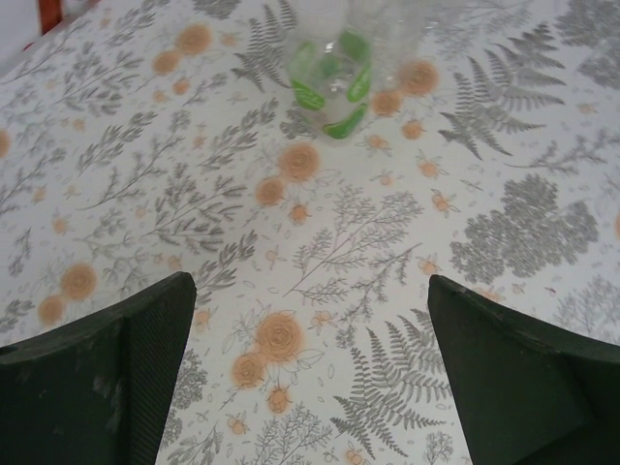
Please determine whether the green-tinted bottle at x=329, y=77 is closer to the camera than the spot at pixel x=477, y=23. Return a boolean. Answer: true
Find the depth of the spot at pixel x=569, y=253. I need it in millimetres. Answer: ~335 mm
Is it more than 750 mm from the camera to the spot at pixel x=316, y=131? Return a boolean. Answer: false
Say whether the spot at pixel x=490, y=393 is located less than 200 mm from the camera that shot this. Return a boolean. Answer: true
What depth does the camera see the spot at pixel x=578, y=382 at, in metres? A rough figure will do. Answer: ~0.06 m
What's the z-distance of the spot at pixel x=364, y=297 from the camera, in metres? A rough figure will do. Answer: ~0.35 m
